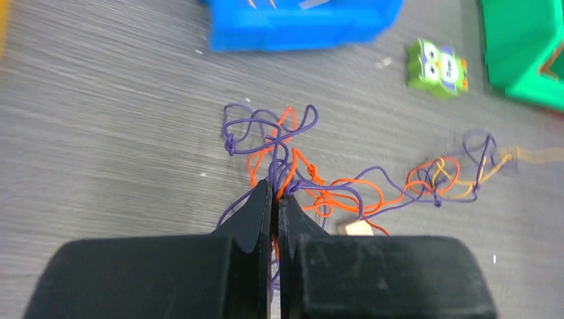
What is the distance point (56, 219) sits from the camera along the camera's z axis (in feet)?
0.596

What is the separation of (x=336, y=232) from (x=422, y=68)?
192mm

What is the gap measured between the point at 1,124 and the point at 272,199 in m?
0.188

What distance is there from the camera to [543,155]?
0.368 m

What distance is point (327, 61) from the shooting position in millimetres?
279

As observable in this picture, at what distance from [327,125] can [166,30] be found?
15.7 centimetres

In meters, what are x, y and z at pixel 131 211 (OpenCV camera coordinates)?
(-0.104, 0.035, 0.197)

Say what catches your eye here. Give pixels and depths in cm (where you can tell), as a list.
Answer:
- cables (278, 139)
- smaller knot (439, 181): 29.8 cm
- green owl block (437, 66): 30.4 cm

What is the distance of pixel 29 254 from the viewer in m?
0.174

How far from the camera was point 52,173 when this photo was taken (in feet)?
0.610

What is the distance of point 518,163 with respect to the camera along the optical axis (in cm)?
34.9

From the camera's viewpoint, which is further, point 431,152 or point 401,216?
point 431,152

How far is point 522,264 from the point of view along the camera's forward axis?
1.039 feet

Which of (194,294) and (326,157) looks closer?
(194,294)

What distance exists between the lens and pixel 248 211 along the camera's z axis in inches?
4.12

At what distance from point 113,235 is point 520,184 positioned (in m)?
0.428

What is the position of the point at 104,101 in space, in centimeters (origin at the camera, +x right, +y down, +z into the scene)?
(-12.7, -4.2, 20.5)

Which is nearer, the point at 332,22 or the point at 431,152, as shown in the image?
the point at 332,22
